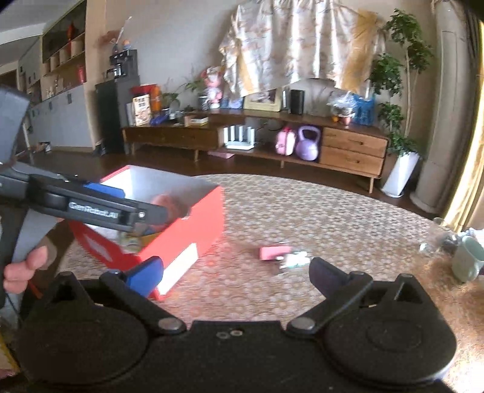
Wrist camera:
Estimate how far the box @ (189, 238) lies from the pink case @ (286, 137) in the physical scene.
My estimate is 147.4 cm.
Planning a pinch grasp: is the pink case @ (286, 137) narrower than the 7.7 cm finger gap? True or false?
false
